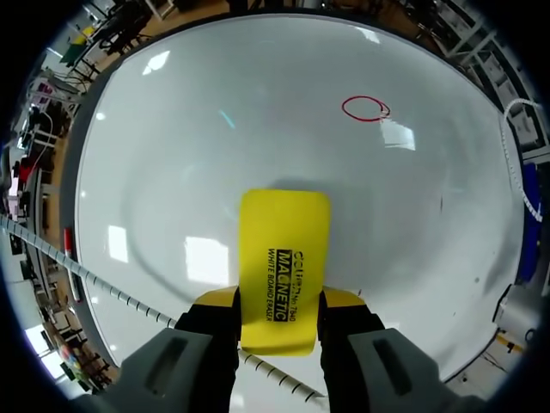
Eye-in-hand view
estimated depth of the yellow eraser at x=282, y=258: 3.4 inches.
the spot at x=401, y=106 → the yellow eraser at x=282, y=258 length: 6.6 inches.
the spot at x=333, y=273 z-depth: 4.7 inches.
